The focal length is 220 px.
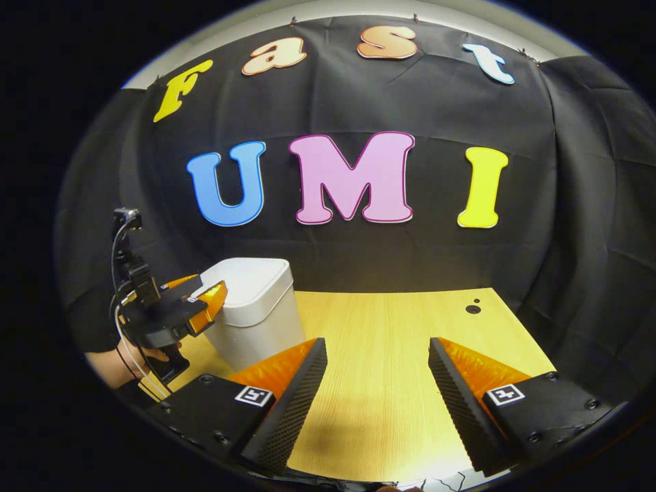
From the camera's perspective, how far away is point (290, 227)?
0.699 metres

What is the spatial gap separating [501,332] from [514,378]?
639mm

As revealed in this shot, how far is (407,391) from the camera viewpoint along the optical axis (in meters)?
0.362

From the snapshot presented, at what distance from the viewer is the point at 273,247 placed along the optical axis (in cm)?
74.6

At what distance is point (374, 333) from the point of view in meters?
0.584

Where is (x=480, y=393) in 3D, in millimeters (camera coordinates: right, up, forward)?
(62, -75, 55)

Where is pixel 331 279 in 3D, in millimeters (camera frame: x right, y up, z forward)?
(9, -139, 785)

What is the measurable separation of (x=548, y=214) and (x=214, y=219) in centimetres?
126.1

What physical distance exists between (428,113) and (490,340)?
0.787 m

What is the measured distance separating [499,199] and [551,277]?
0.468 metres

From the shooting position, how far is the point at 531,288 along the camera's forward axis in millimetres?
638

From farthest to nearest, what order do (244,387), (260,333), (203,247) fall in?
1. (203,247)
2. (260,333)
3. (244,387)

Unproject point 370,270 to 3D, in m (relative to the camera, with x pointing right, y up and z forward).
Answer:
(0.147, -0.098, 0.737)

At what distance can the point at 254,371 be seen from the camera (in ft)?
0.317

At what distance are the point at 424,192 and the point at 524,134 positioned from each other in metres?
0.473

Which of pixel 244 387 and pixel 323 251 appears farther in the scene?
pixel 323 251

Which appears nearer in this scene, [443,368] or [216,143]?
[443,368]

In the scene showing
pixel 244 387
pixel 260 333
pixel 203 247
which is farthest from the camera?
pixel 203 247

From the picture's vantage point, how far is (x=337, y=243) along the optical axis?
70.3 cm

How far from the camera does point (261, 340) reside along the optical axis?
35.7 cm

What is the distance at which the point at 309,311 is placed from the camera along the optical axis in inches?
28.35

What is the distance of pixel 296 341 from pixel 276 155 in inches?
22.75

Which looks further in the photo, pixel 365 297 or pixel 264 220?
pixel 365 297
